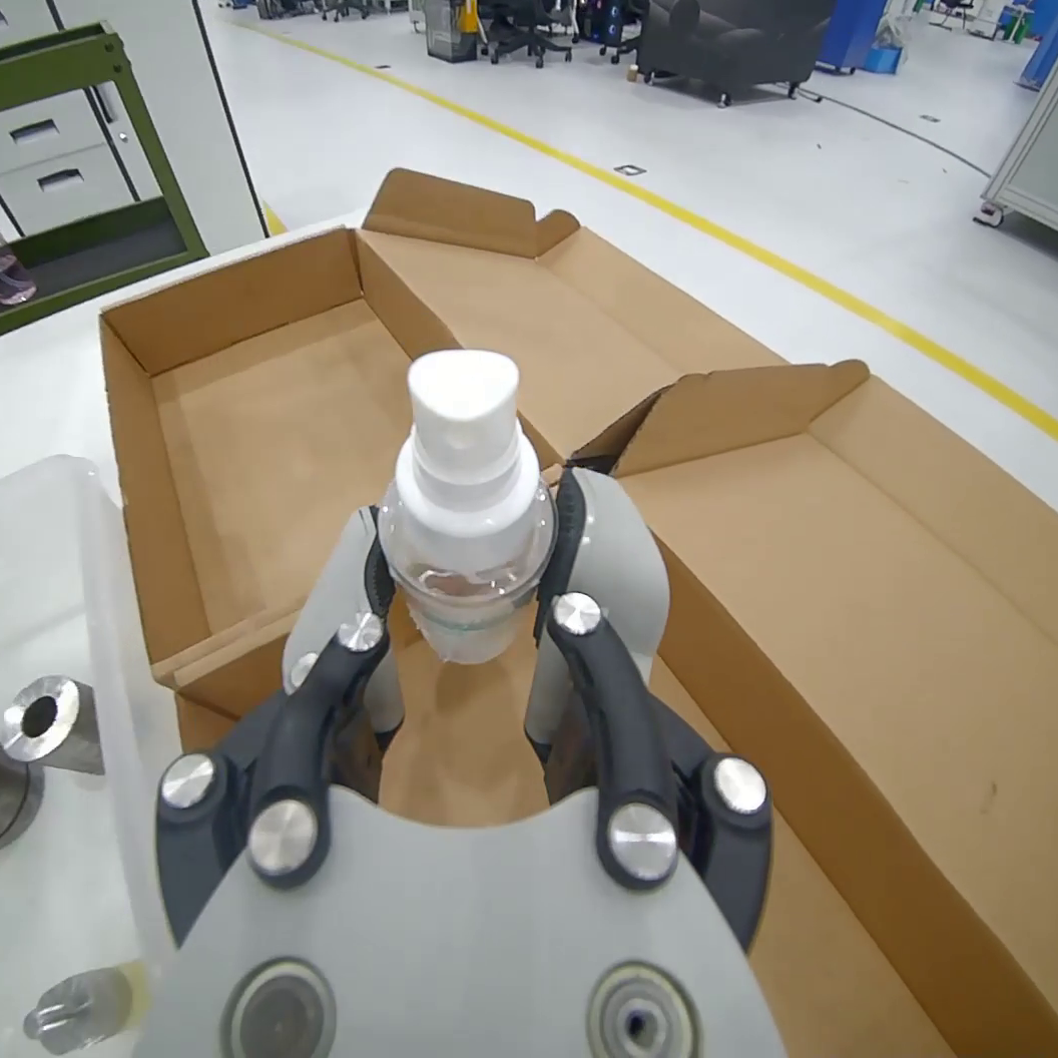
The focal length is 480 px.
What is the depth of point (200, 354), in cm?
41.6
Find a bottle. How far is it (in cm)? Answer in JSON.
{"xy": [467, 508], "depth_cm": 8.7}
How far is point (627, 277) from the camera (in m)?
0.462
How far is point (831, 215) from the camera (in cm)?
185.0
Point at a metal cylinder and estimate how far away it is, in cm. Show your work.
Pixel: (48, 725)
Edges: (50, 767), (64, 676)
Size in pixels = sqrt((64 - 50)^2 + (767 - 676)^2) = 92 px
True size: about 4.0 cm
Depth = focal length * true size / size in pixels = 480 * 4.0 / 92 = 20.9 cm
